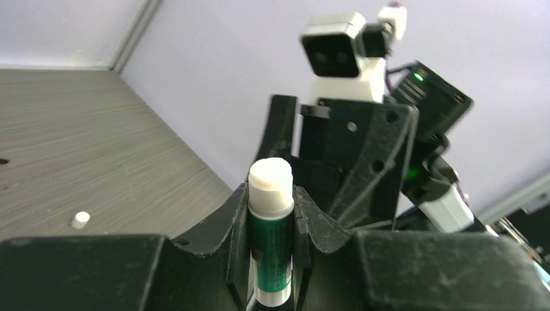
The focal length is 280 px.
In terms of distance to the camera, between the spot at pixel (95, 97) and the spot at pixel (288, 115) the larger belongs to the spot at pixel (95, 97).
The camera sees the spot at pixel (76, 221) at a depth of 45.2 cm.
The distance from the spot at pixel (289, 26) to the spot at pixel (456, 181) is 55.8 cm.
The camera is separated from the spot at pixel (289, 26) by 70.2 cm.
The nearer to the camera, of the spot at pixel (71, 35) and the spot at pixel (320, 63), is the spot at pixel (320, 63).
The distance from the camera to the spot at pixel (456, 181) is 30.3 cm.
